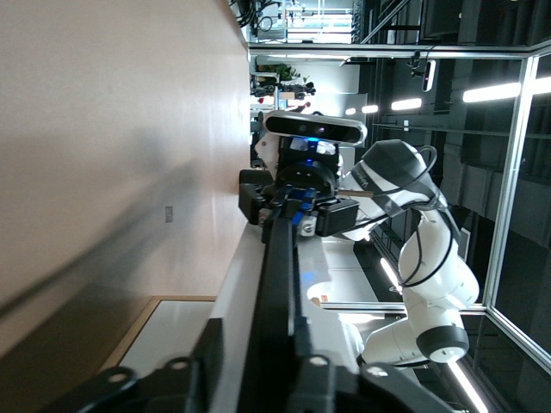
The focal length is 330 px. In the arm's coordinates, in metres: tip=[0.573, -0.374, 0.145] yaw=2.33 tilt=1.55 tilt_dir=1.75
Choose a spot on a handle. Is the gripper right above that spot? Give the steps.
Handle: at (280, 275)
Spot straight below the gripper: (257, 336)
Offset right in the image ~ 0.023 m
Offset up in the image ~ 0.018 m
Image right, in the arm's axes = (cos(yaw), sin(yaw)) = (cos(2.33), sin(2.33)) = (-0.688, 0.725)
Image up, in the arm's axes = (-sin(yaw), cos(yaw)) = (-0.725, -0.688)
Move = offset right * image right + offset up * image up = 0.023 * (-0.688, 0.725) + 0.018 * (-0.725, -0.688) = (-0.029, 0.004) m
Target = tip + move = (0.573, -0.374) + (-0.029, 0.004) = (0.544, -0.370) m
Length of the move = sqrt((-0.029)**2 + 0.004**2) = 0.029 m
Lined up (within 0.02 m)? 0.029 >= 0.02, so no
